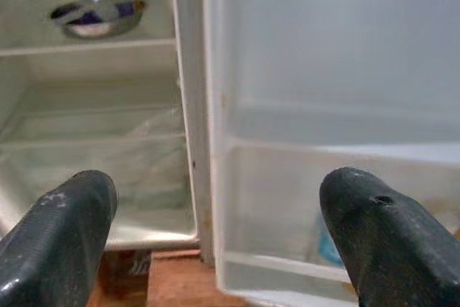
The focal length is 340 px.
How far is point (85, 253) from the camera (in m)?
0.08
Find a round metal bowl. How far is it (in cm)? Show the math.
Pixel: (94, 15)
Endpoints: (56, 24), (144, 10)
Apparent size = √((144 − 56)² + (24 − 10)²) = 89 px
Physical size ≈ 14.4 cm
Depth = focal length × physical size / apparent size = 340 × 14.4 / 89 = 55.0 cm
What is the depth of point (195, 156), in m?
0.52
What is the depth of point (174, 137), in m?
0.66
